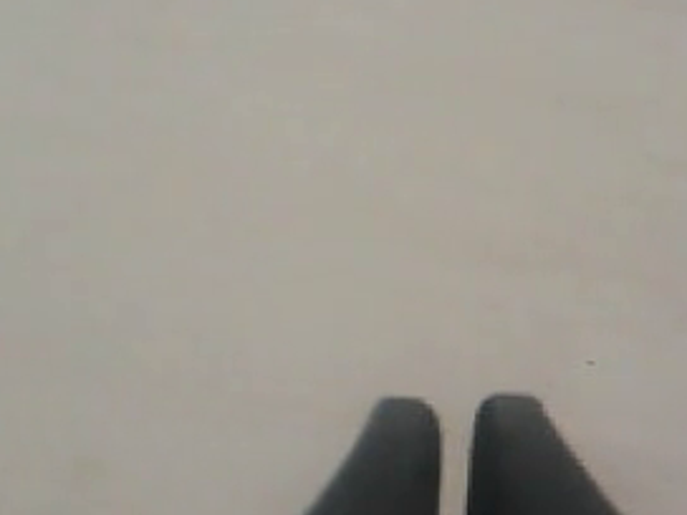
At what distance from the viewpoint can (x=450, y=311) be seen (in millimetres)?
379

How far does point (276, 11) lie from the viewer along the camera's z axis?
54.5 centimetres

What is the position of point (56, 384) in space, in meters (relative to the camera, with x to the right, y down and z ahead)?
(-0.081, 0.036, 0.367)

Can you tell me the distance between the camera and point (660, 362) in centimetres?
35.3

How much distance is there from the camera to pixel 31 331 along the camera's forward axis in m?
0.386

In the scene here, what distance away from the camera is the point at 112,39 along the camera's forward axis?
532 mm

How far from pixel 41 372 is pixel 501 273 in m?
0.140

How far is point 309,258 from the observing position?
0.405m

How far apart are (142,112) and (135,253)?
8.9 centimetres

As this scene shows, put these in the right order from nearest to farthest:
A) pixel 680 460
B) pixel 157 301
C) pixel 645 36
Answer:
1. pixel 680 460
2. pixel 157 301
3. pixel 645 36

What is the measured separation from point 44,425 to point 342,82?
0.197m

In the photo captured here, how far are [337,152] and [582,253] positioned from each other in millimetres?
104

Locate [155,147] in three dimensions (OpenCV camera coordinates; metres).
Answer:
(-0.068, -0.040, 0.463)

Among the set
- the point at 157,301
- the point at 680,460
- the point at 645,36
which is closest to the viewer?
the point at 680,460

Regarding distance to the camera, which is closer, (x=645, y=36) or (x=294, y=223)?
(x=294, y=223)

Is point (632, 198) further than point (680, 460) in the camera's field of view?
Yes

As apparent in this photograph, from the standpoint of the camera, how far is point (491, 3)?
541mm

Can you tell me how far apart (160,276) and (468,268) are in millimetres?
98

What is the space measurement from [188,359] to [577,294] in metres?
0.119

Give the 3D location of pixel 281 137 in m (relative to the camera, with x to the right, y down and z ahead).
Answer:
(-0.023, -0.045, 0.464)

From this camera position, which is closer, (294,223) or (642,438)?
(642,438)

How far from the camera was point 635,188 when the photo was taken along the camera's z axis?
1.390 ft

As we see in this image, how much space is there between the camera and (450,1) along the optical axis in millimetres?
543
